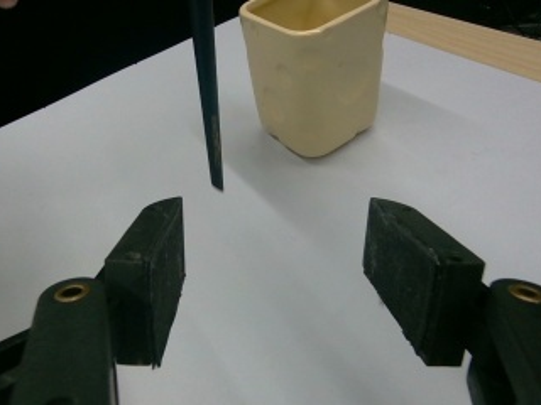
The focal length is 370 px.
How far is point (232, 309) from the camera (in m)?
0.228
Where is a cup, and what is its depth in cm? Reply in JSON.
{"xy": [313, 37], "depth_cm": 21.8}
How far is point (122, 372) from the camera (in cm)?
21.5
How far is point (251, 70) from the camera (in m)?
0.280
